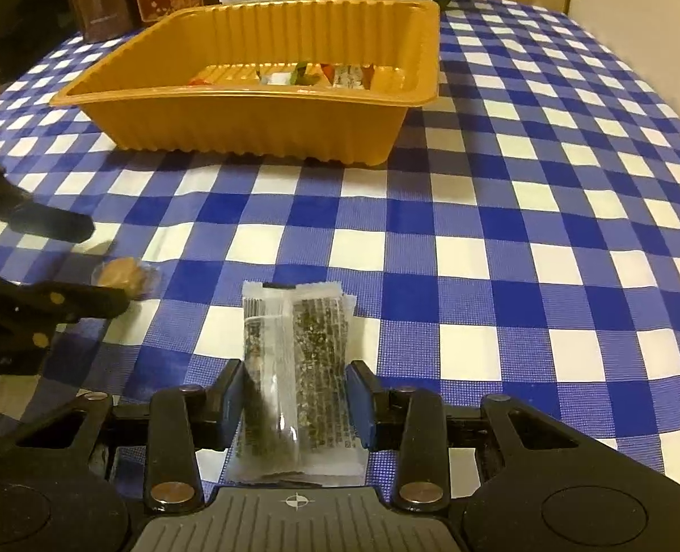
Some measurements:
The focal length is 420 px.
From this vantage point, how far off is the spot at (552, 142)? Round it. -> 0.29m
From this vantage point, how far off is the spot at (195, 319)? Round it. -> 0.20m
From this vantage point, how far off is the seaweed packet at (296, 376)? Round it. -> 0.14m
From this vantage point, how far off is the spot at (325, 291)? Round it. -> 0.16m
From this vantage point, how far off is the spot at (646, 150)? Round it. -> 0.29m
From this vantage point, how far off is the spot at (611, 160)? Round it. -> 0.27m
